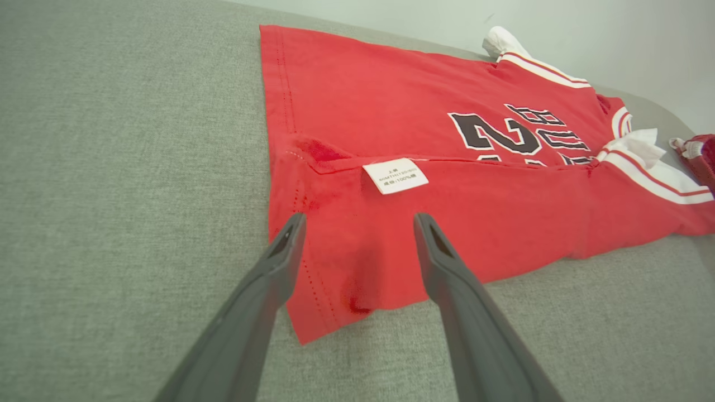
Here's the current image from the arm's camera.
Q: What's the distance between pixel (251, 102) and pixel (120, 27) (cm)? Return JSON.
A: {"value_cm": 13.3}
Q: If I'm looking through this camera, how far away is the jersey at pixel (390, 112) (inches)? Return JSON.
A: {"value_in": 8.1}
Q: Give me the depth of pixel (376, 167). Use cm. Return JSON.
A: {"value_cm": 14.8}
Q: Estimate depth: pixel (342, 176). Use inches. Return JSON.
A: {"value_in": 6.2}
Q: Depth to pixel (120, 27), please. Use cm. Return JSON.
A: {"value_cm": 20.1}
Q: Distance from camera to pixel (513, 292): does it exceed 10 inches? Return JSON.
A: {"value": false}
